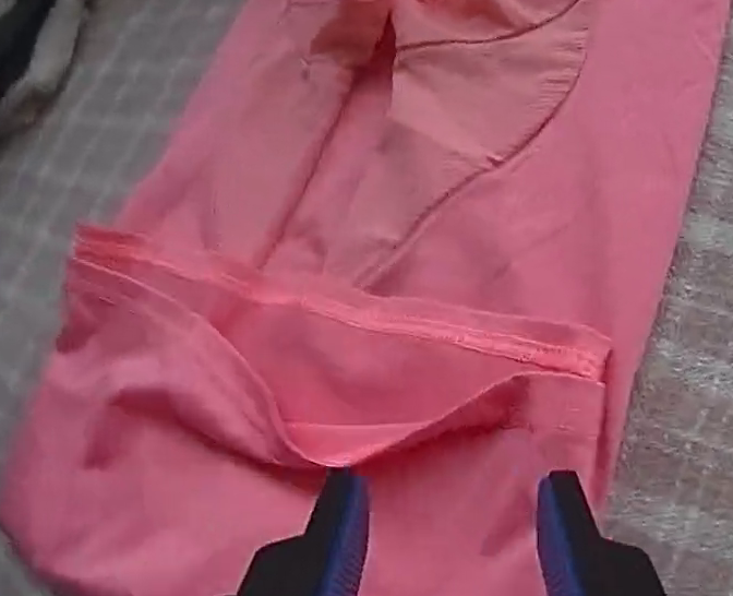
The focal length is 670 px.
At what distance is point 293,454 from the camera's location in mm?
194

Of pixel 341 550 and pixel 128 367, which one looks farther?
pixel 128 367

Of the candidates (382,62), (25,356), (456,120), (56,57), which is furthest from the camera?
(56,57)

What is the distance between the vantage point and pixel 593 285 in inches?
6.73

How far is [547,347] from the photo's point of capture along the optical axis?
0.169m

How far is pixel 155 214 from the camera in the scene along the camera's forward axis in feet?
0.948

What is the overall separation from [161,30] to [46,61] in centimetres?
11.5

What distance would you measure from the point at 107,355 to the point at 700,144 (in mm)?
241

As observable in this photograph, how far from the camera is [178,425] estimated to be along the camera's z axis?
0.232m

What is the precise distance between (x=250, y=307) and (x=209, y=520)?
0.075 m

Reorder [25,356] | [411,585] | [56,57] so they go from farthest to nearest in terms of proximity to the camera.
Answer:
[56,57], [25,356], [411,585]

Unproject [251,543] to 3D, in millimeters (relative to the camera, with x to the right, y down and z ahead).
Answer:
(-38, 77, 198)

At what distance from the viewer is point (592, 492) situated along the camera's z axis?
0.151m

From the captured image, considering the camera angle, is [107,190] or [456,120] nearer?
[456,120]

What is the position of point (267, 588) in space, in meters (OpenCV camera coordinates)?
(-0.014, 0.039, 0.084)

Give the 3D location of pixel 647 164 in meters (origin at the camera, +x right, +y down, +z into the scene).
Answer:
(0.080, -0.039, 0.178)

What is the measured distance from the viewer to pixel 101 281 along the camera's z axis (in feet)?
0.951

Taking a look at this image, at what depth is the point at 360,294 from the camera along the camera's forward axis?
0.210 meters

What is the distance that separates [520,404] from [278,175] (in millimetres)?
139

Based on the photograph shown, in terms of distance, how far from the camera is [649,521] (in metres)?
0.147

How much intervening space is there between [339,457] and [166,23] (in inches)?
12.73

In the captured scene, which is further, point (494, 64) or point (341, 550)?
point (494, 64)

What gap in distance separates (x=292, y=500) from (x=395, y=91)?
145 mm
